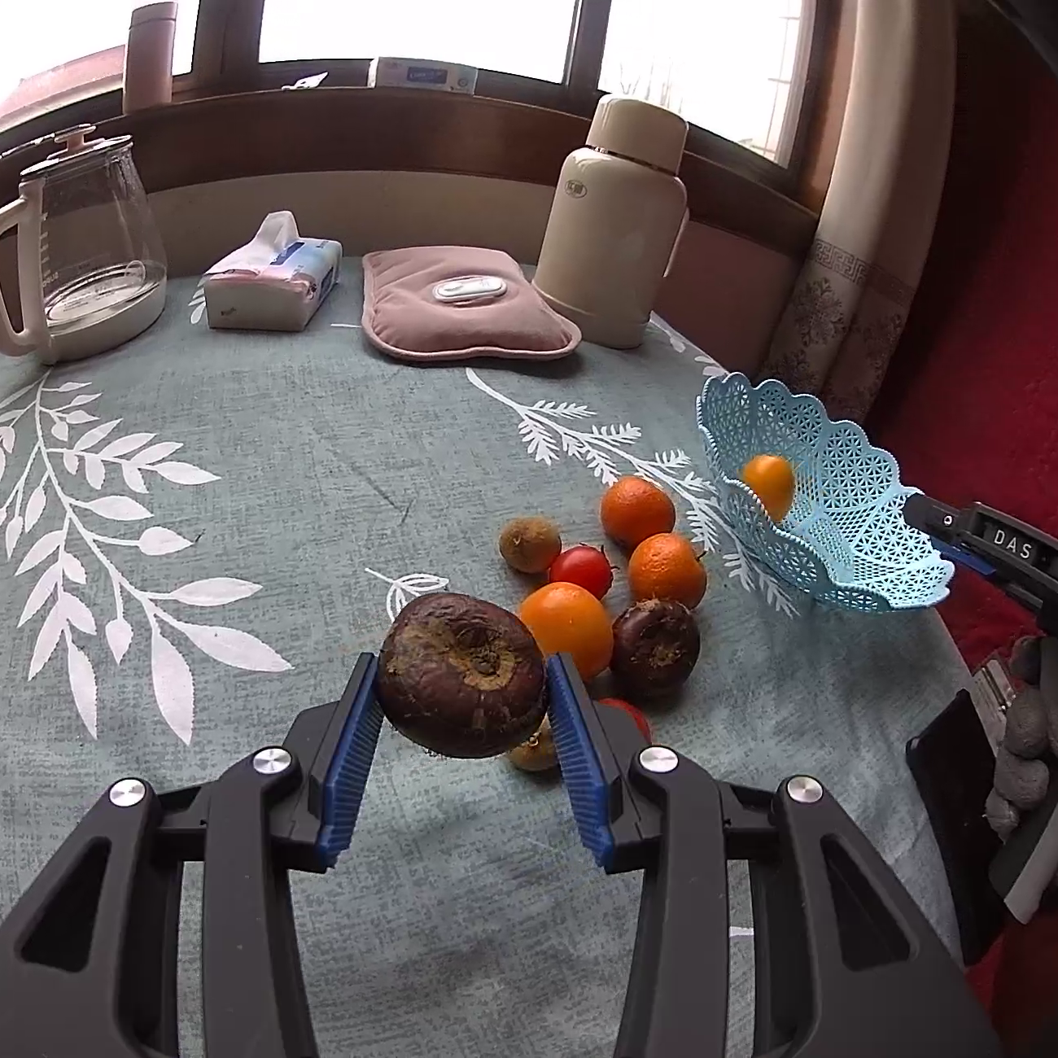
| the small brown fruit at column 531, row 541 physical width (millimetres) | 28 |
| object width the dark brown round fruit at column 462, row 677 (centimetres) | 3.9 |
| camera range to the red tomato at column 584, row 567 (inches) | 8.5 |
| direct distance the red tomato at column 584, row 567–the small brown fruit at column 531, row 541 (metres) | 0.027 |
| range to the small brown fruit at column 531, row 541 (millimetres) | 223 |
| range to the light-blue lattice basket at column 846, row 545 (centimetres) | 29.0 |
